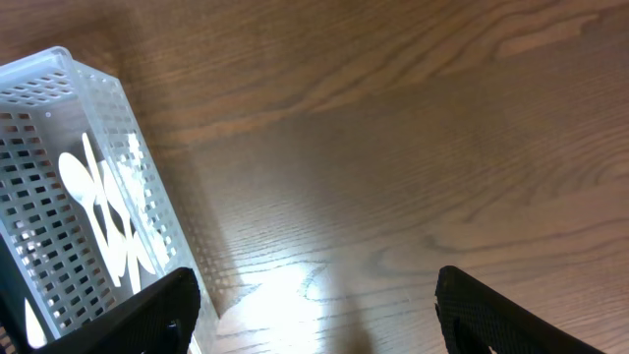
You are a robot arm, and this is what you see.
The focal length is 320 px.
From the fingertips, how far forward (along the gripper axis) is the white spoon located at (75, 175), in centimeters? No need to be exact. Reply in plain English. The approach depth from the fingertips to the white spoon located at (75, 175) is about 25cm.
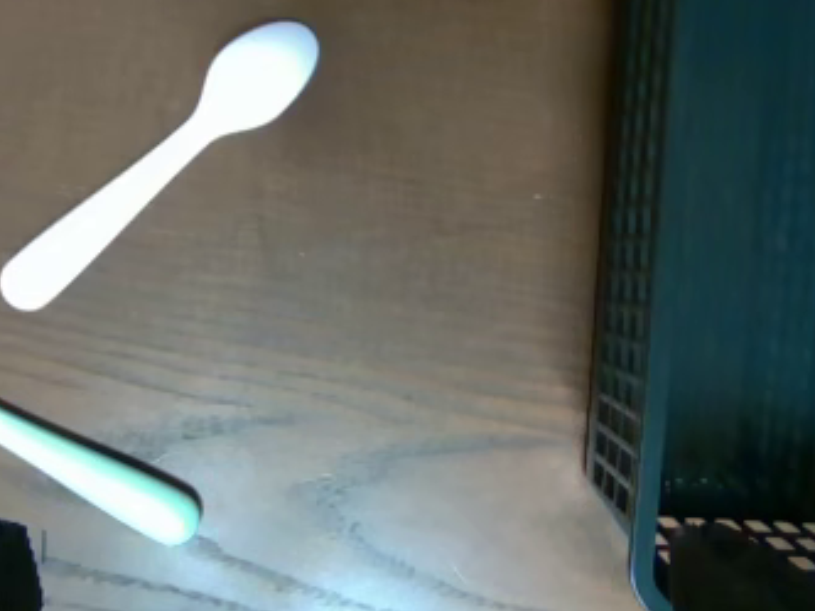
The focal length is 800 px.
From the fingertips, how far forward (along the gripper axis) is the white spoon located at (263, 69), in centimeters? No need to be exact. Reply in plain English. The approach depth from the fingertips to the white spoon located at (263, 69) is about 25cm.
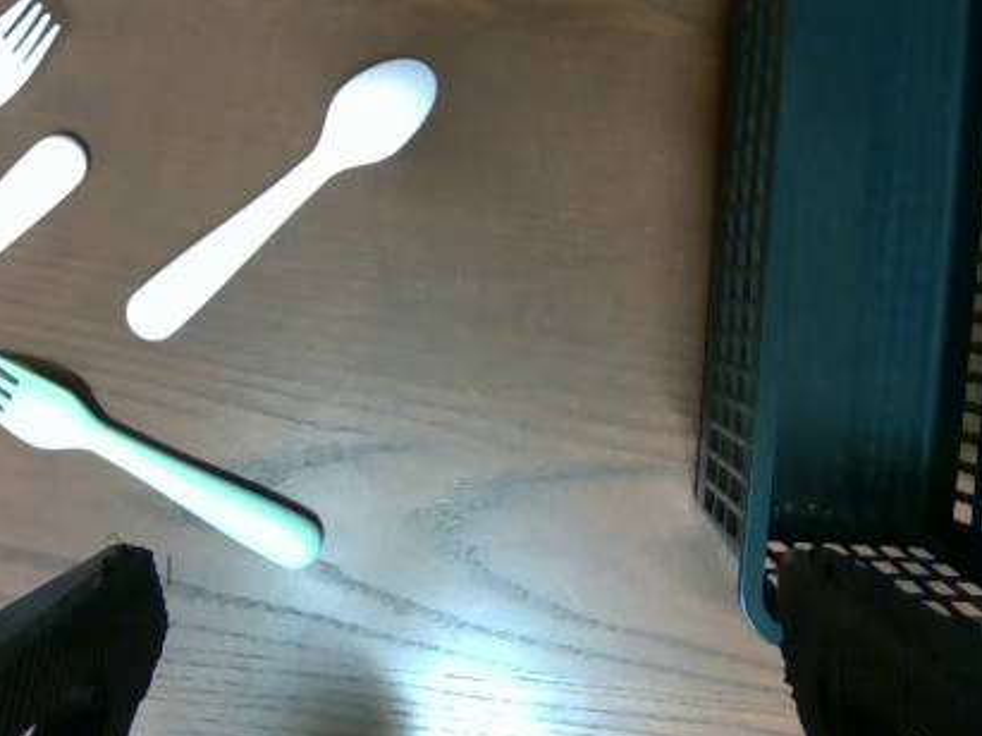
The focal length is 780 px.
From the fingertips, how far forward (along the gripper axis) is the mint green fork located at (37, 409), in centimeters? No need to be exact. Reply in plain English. The approach depth from the fingertips to the mint green fork located at (37, 409) is about 19cm.
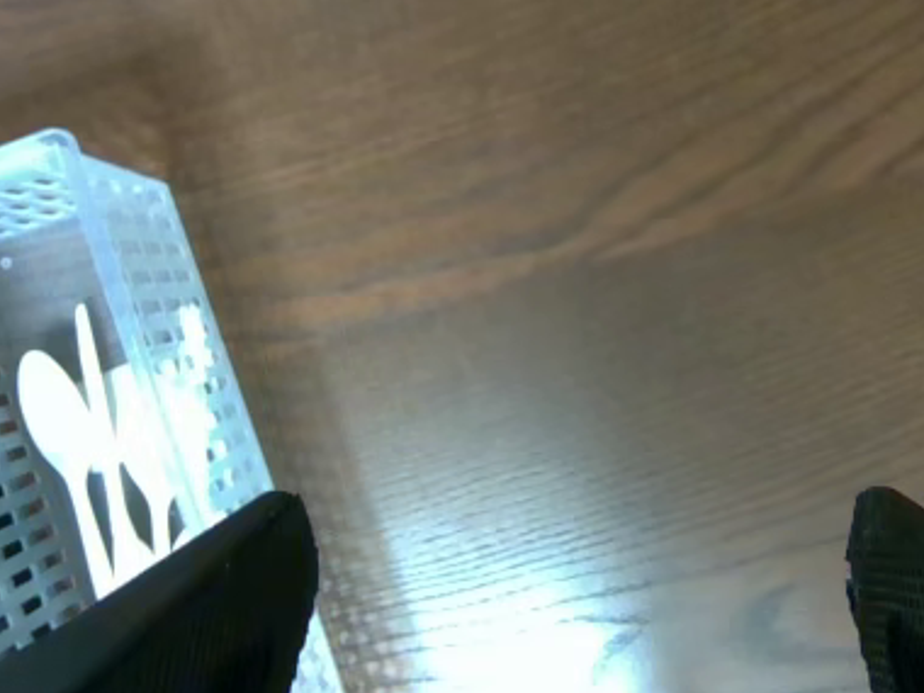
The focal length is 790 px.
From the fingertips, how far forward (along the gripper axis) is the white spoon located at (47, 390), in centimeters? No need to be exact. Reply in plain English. The approach depth from the fingertips to the white spoon located at (47, 390) is about 24cm.
